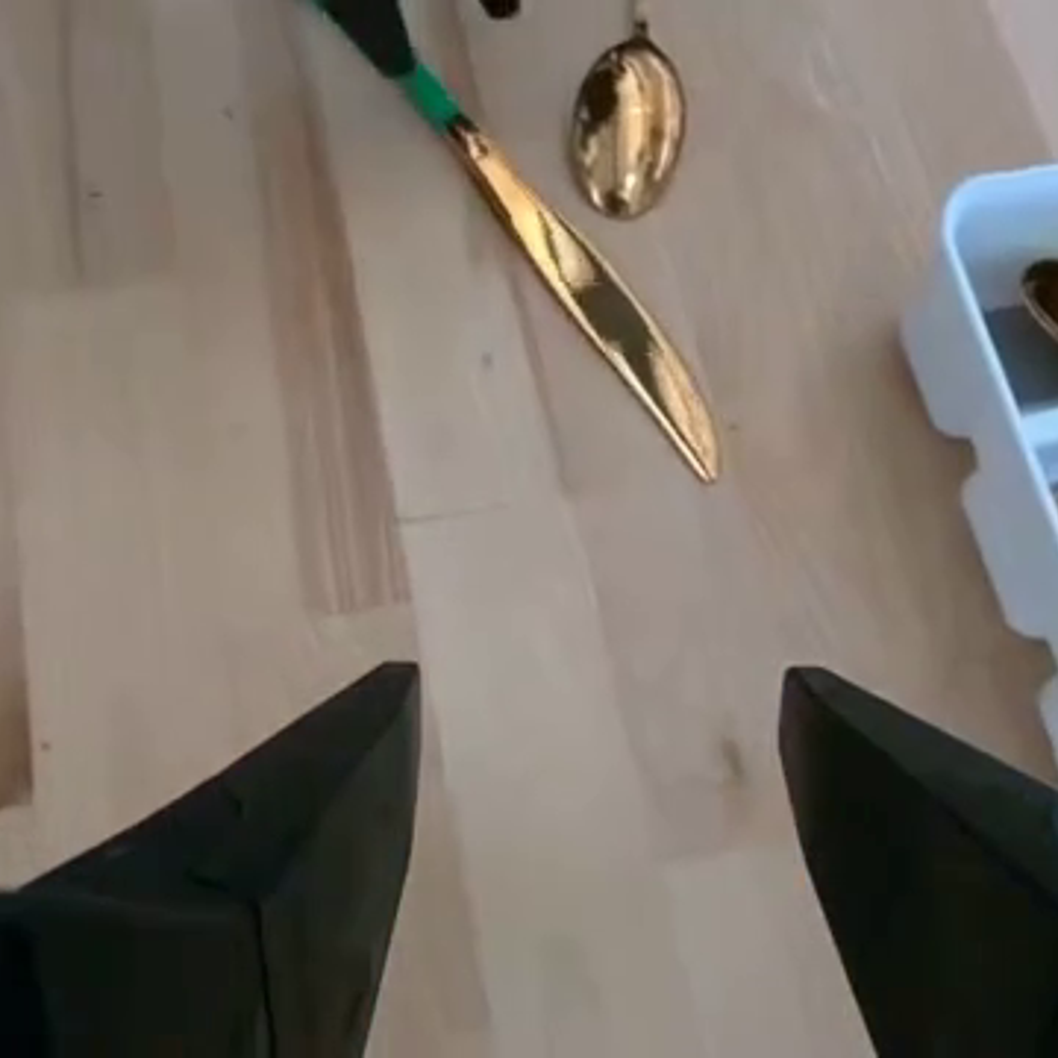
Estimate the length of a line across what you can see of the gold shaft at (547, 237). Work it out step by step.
True size ≈ 12.7 cm
Edges: (454, 121), (718, 451)
Size in the image = √((718 - 454)² + (451 - 121)²) = 423 px
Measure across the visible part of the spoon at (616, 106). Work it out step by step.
True size ≈ 3.3 cm
Edges: (578, 99), (682, 120)
Size in the image = √((682 - 578)² + (120 - 99)²) = 106 px
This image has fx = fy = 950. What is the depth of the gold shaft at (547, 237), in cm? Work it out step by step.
Depth = focal length · true size / size in the image = 950 · 12.7 / 423 = 28.5 cm
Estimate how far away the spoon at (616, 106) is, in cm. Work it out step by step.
Depth = focal length · true size / size in the image = 950 · 3.3 / 106 = 29.6 cm
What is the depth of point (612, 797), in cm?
23.6
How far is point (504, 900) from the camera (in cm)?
22.6
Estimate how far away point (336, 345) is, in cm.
26.2
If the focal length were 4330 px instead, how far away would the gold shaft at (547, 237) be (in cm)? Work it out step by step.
Depth = focal length · true size / size in the image = 4330 · 12.7 / 423 = 130.0 cm
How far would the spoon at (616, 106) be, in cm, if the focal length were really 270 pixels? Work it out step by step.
Depth = focal length · true size / size in the image = 270 · 3.3 / 106 = 8.4 cm
